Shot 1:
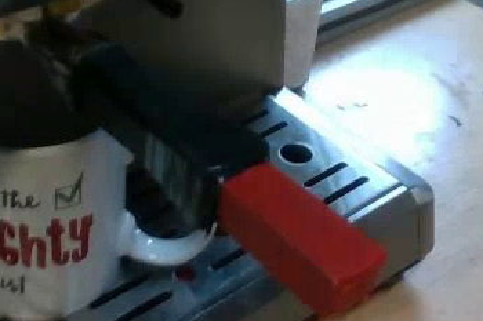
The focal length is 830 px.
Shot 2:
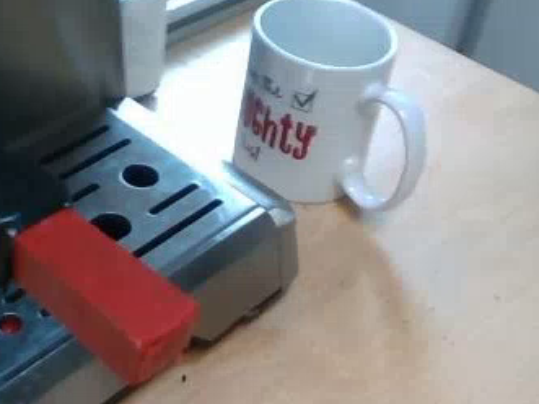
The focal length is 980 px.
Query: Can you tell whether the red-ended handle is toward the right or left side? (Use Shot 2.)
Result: left
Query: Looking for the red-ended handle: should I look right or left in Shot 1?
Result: right
